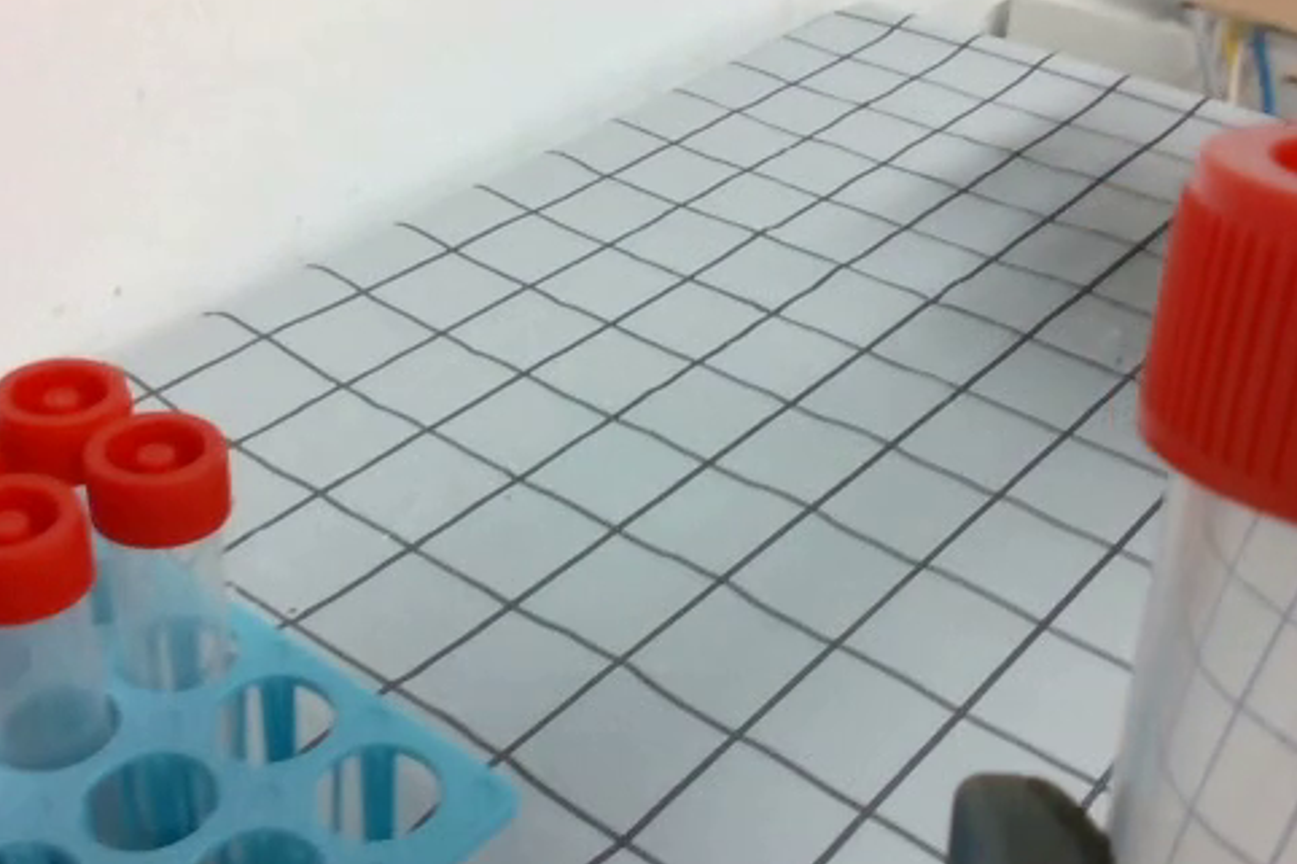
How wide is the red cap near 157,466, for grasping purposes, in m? 0.029
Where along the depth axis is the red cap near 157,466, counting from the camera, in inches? 14.1
